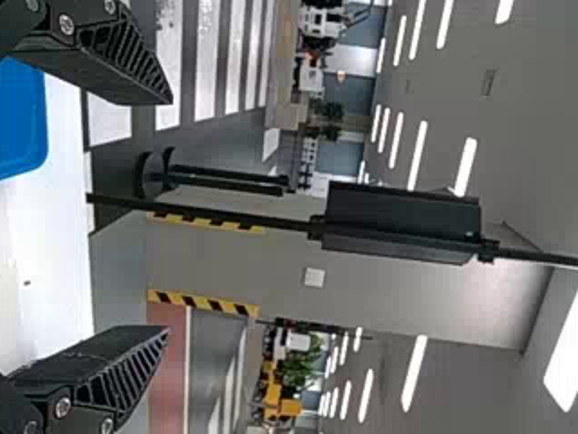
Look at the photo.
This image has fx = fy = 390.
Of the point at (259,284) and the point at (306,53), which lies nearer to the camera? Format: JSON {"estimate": "point at (259,284)"}
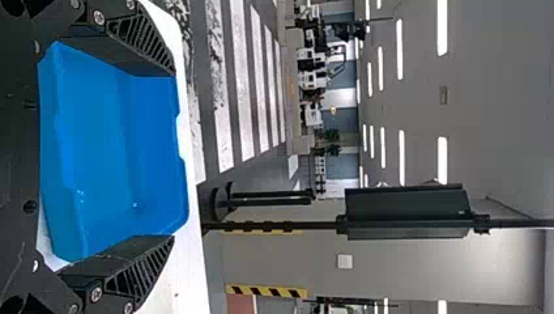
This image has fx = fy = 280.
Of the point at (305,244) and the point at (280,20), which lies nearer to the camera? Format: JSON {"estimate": "point at (305,244)"}
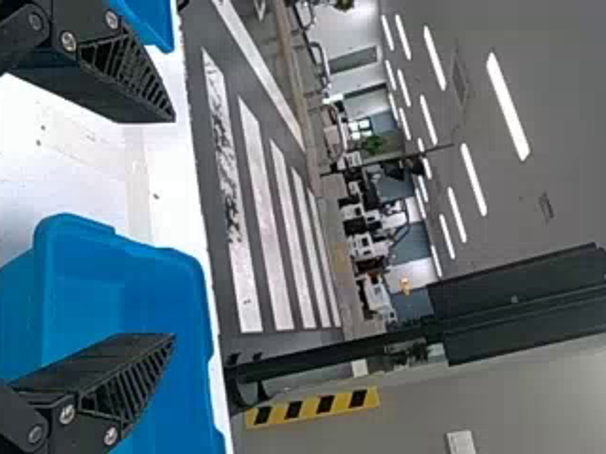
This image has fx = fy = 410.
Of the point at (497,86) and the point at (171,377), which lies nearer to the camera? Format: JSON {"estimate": "point at (171,377)"}
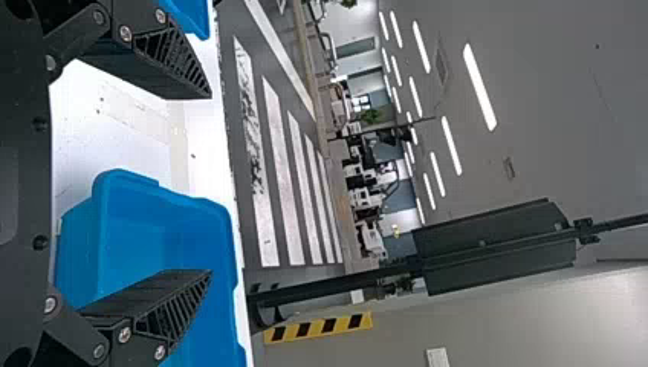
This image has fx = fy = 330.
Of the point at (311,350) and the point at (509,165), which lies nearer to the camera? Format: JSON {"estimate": "point at (311,350)"}
